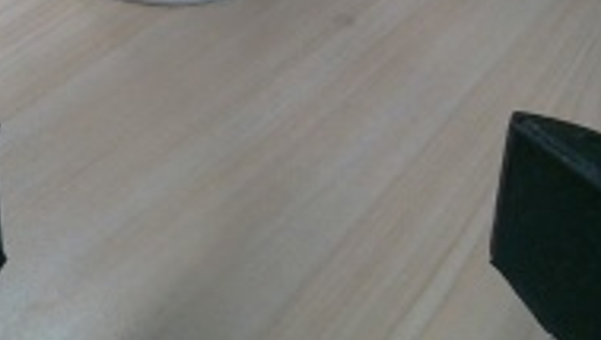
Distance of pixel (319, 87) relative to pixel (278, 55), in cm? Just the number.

1.6

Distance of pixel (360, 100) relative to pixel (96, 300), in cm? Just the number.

9.3

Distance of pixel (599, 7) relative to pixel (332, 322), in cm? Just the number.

16.0

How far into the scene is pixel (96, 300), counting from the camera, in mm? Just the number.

146

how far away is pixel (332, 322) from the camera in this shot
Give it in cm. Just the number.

15.8

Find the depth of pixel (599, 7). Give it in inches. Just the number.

9.9

